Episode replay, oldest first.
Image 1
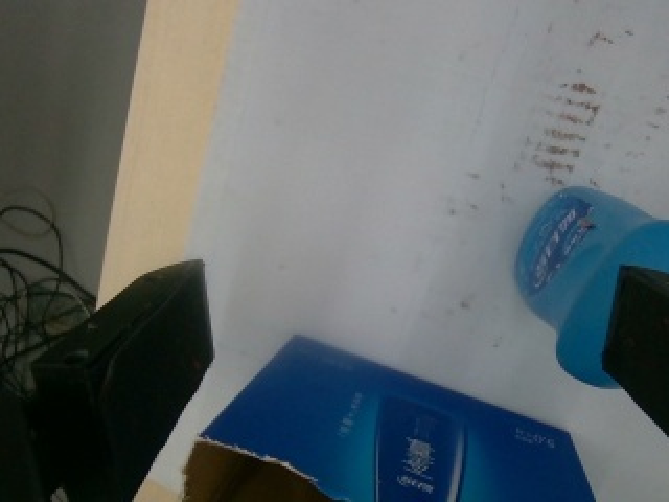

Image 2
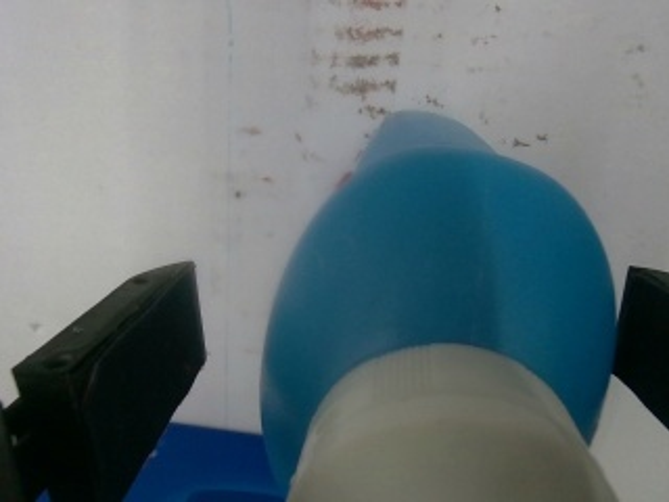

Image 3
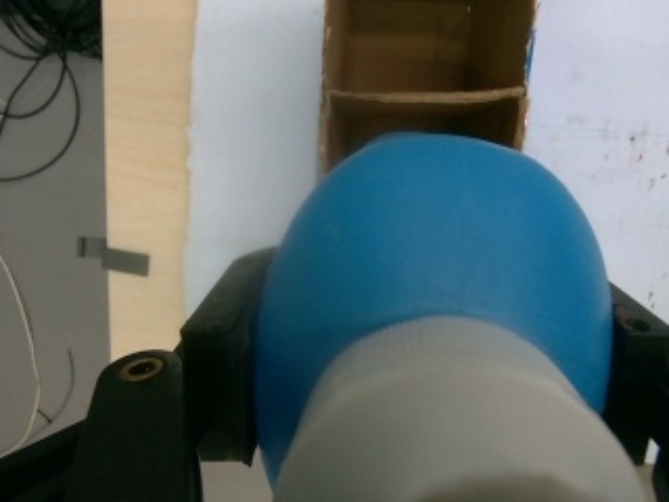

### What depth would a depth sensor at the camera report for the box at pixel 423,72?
0.367m

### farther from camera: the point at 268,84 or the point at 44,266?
the point at 44,266

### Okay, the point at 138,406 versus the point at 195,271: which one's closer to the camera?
the point at 138,406

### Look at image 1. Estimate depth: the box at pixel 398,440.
0.288m

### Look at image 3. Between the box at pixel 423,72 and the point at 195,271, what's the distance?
0.269m

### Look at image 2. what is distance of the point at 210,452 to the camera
0.258m

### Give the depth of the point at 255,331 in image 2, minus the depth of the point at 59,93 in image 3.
-0.864m

